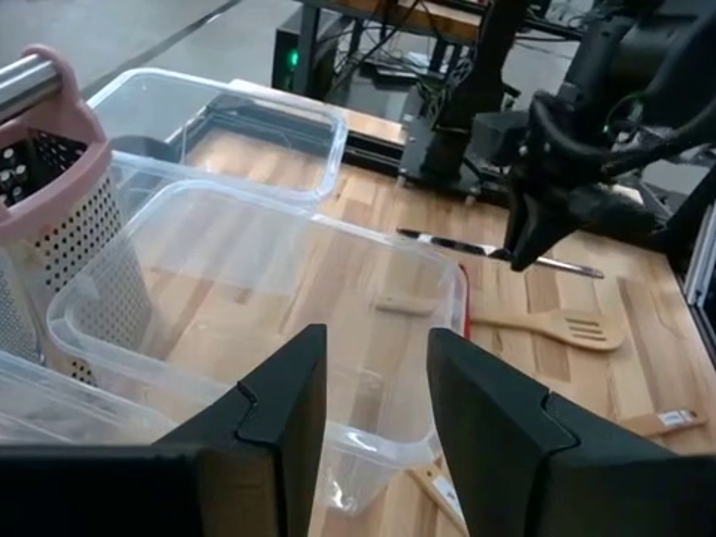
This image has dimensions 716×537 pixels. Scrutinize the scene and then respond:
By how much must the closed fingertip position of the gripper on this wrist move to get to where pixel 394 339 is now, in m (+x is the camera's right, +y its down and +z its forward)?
(0.034, 0.057, 0.419)

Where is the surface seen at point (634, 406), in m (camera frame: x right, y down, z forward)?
(0.296, 0.148, 0.527)

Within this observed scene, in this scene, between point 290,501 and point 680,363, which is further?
point 680,363

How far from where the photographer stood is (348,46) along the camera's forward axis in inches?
102.38

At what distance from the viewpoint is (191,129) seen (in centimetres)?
71.6

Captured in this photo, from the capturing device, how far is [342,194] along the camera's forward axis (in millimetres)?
706

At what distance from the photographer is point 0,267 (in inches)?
10.73

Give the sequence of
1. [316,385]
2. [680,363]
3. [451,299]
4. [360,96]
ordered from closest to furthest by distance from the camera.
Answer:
[316,385], [451,299], [680,363], [360,96]

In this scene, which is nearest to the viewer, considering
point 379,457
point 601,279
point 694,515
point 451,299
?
point 694,515

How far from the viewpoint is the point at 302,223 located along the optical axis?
0.411 metres

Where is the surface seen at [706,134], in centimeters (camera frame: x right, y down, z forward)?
(21.8, -8.4, 31.1)

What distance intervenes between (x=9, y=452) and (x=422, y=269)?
0.380 metres

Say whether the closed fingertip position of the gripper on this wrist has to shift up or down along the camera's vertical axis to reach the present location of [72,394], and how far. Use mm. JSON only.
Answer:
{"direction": "down", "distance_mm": 51}

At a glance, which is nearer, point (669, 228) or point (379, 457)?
point (379, 457)

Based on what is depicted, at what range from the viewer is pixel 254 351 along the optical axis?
0.479 meters

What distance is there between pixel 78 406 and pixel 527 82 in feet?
11.669

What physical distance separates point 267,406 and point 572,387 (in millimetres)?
533

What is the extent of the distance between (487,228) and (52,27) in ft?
10.427

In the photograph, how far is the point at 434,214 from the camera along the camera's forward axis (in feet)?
2.355

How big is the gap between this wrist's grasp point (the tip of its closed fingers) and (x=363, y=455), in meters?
0.182

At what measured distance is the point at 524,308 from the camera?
23.93 inches

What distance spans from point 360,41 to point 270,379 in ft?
9.794

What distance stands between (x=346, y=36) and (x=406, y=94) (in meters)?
0.461

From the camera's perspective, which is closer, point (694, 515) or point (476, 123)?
point (694, 515)

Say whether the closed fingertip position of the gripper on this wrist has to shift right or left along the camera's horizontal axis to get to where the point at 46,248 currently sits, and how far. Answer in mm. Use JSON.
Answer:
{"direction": "left", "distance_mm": 199}

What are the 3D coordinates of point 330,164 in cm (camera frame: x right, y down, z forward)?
(-2.8, -10.1, 47.4)

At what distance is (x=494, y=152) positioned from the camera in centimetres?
38.2
